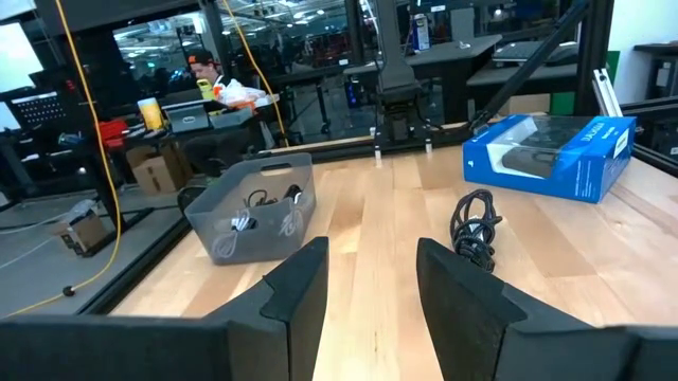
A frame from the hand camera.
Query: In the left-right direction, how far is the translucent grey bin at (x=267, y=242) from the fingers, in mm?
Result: Left 105 millimetres
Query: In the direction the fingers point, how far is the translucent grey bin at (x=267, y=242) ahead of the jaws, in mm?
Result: About 288 millimetres
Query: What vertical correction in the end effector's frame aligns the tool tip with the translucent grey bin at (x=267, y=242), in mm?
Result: Down 151 millimetres
